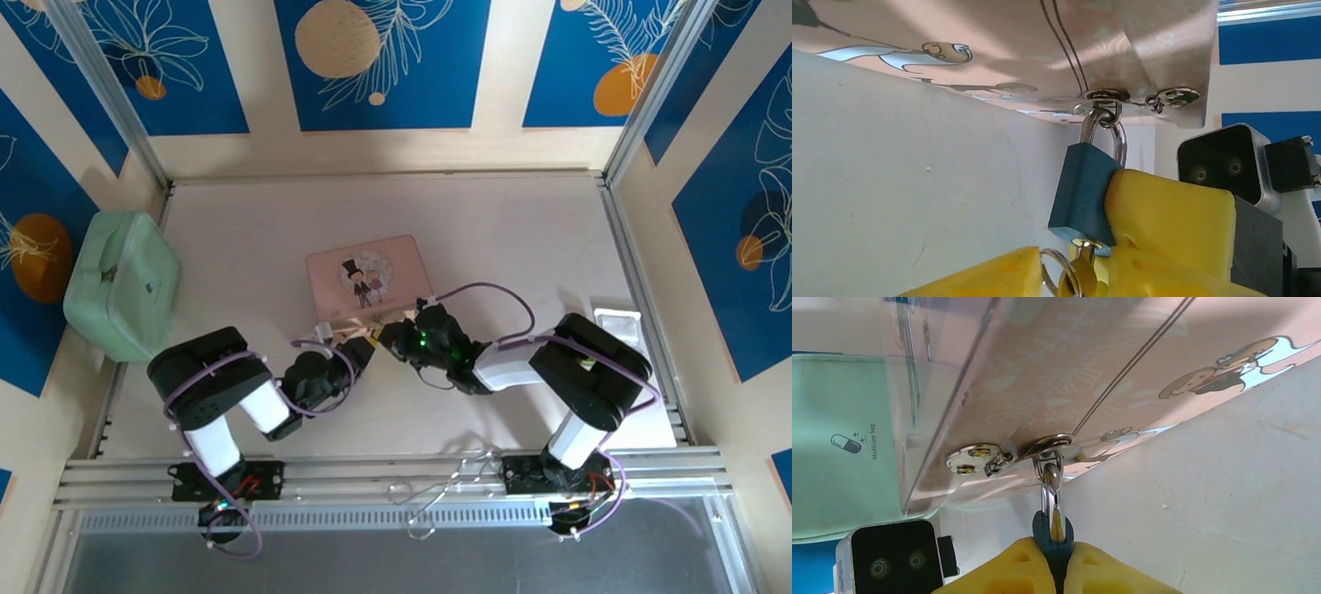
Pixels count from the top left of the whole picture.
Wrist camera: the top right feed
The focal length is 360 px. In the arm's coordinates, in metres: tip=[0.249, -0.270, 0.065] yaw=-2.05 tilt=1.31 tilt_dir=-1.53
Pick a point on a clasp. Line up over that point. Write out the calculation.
Clasp: pixel (1105, 99)
Spot straight below the gripper: (910, 249)
Gap right in the image ≈ 0.022 m
Gap up in the image ≈ 0.046 m
Image right, in the arm's axes = (cos(yaw), sin(yaw)) = (cos(-2.05), sin(-2.05)) = (-0.461, -0.887)
Image up, in the arm's axes = (-sin(yaw), cos(yaw)) = (0.887, -0.461)
Move = gap right × image right + gap up × image up = 0.022 × (-0.461, -0.887) + 0.046 × (0.887, -0.461) = (0.031, -0.041) m
Goal = tip + move = (0.249, -0.270) + (0.031, -0.041) = (0.280, -0.311) m
Length of the move = √(0.031² + (-0.041)²) = 0.051 m
Lined up before moving (within 0.02 m)? 0.051 ≥ 0.02, so no
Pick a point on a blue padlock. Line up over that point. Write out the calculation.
Blue padlock: pixel (1082, 186)
Spot straight below the gripper: (910, 249)
Gap right in the image ≈ 0.001 m
Gap up in the image ≈ 0.021 m
Image right, in the arm's axes = (cos(yaw), sin(yaw)) = (cos(-2.05), sin(-2.05)) = (-0.461, -0.887)
Image up, in the arm's axes = (-sin(yaw), cos(yaw)) = (0.887, -0.461)
Move = gap right × image right + gap up × image up = 0.001 × (-0.461, -0.887) + 0.021 × (0.887, -0.461) = (0.018, -0.011) m
Goal = tip + move = (0.249, -0.270) + (0.018, -0.011) = (0.267, -0.281) m
Length of the move = √(0.018² + (-0.011)²) = 0.021 m
Lined up before moving (within 0.02 m)? 0.021 ≥ 0.02, so no
